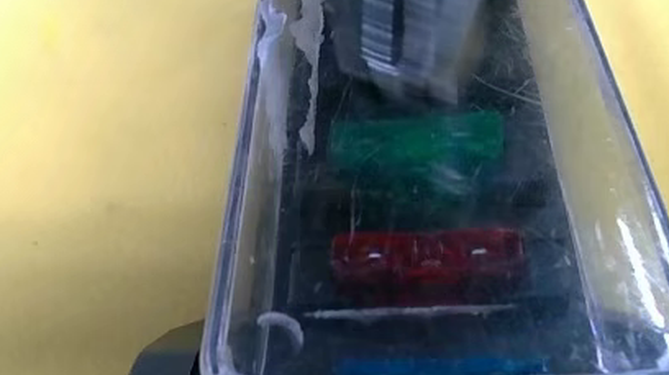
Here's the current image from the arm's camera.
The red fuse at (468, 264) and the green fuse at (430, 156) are 15 mm apart.
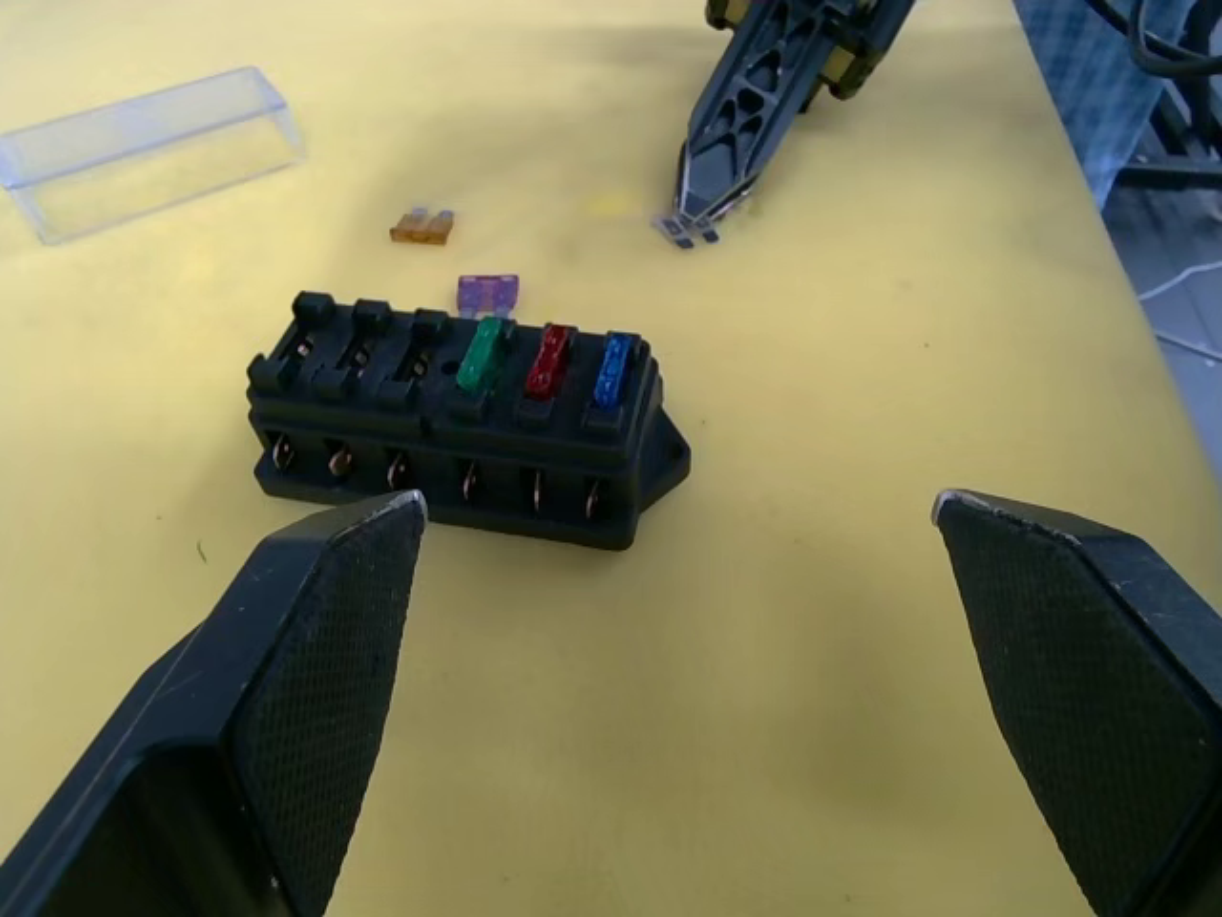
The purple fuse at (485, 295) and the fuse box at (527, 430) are 82 mm apart.
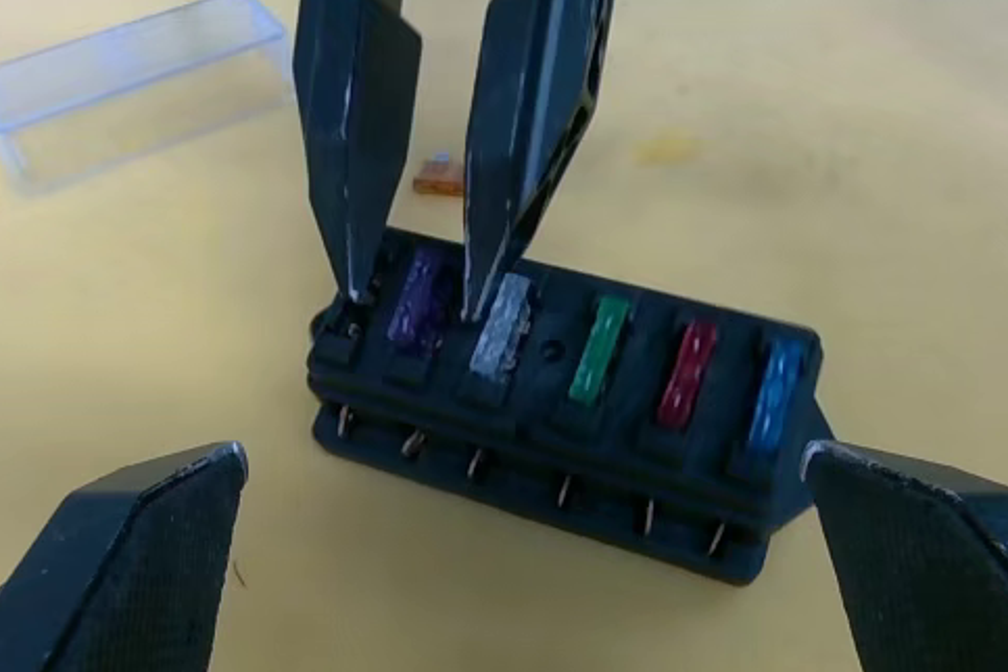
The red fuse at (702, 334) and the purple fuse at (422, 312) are 54 mm apart.
